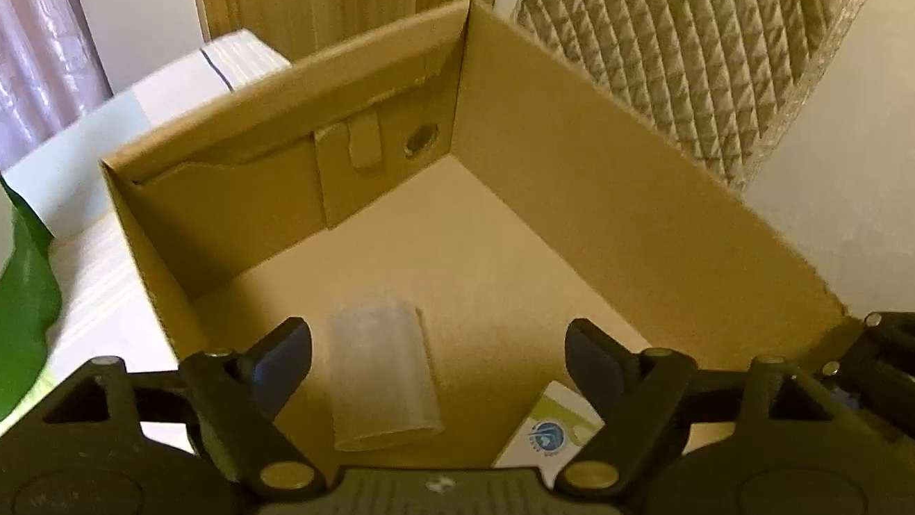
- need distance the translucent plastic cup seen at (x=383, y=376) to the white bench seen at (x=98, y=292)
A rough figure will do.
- Somewhere around 8 inches.
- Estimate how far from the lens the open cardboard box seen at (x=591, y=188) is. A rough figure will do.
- Roughly 11 inches from the viewpoint.
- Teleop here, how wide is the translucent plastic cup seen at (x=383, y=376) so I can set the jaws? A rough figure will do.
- The translucent plastic cup seen at (x=383, y=376): about 2 inches.
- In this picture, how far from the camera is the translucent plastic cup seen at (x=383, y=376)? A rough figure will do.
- 10 inches from the camera.
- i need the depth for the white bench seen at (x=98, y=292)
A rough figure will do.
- I'd estimate 11 inches.
